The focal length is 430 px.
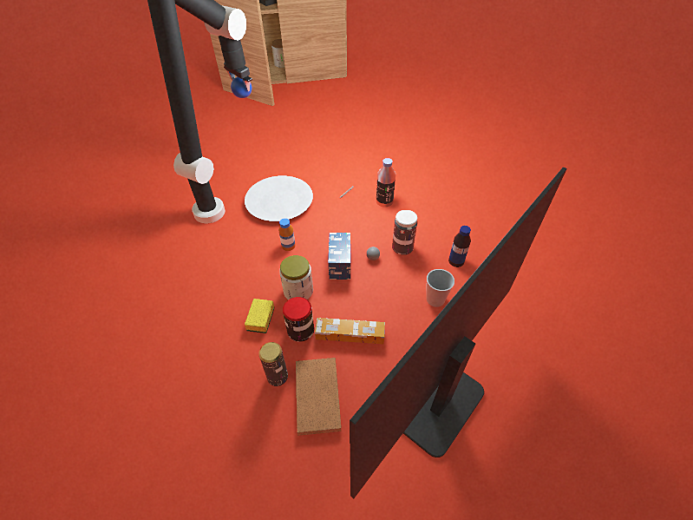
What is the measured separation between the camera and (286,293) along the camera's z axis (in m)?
1.211

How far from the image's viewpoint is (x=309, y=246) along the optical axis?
1.372 m

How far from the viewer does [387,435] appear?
0.715 m

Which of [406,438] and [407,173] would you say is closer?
[406,438]

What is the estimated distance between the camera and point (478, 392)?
3.416 feet

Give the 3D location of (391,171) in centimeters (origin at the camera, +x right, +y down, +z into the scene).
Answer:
(14.7, -28.8, 139.4)

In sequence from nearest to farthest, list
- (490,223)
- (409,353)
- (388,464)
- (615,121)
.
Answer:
1. (409,353)
2. (388,464)
3. (490,223)
4. (615,121)

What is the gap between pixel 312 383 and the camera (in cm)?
105.0

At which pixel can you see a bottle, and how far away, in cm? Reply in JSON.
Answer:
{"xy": [385, 184], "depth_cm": 141.4}

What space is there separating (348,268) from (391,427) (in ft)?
1.953

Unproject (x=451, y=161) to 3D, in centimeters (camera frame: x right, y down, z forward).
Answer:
(40.6, -37.9, 165.3)

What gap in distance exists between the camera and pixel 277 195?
60.18 inches

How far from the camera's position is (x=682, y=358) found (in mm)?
1106

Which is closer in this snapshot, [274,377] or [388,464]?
[388,464]

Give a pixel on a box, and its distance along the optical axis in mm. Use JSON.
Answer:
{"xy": [317, 397], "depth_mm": 1027}

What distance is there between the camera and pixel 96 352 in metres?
1.134

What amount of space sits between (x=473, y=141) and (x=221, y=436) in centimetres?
141.0

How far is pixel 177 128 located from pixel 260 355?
0.699 metres

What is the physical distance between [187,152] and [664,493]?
1.444 m
